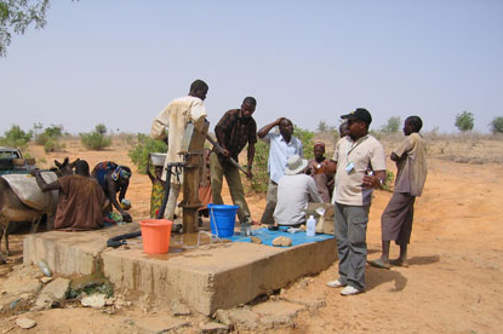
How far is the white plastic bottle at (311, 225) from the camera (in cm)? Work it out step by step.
Edge pixels: (311, 215), (310, 236)
True span ≈ 27.0 cm
Apparent span = √((311 − 310)² + (236 − 215)²) = 21 px
Focal length ≈ 450 px
Depth = focal length × true span ÷ apparent span = 450 × 27.0 ÷ 21 = 578.6 cm
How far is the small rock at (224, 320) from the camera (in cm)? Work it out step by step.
Edge pixels: (217, 310), (234, 327)
True span ≈ 21.3 cm
Apparent span = √((234 − 217)² + (327 − 310)²) = 24 px
Depth = focal length × true span ÷ apparent span = 450 × 21.3 ÷ 24 = 399.4 cm
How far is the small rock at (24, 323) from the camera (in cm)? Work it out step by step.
Edge pixels: (15, 320), (36, 325)
True span ≈ 18.3 cm
Apparent span = √((36 − 15)² + (325 − 320)²) = 22 px
Depth = focal length × true span ÷ apparent span = 450 × 18.3 ÷ 22 = 374.3 cm
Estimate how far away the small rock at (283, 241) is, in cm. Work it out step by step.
Edge pixels: (272, 241), (291, 241)
True span ≈ 22.1 cm
Apparent span = 291 − 272 = 19 px
Depth = focal length × true span ÷ apparent span = 450 × 22.1 ÷ 19 = 523.4 cm
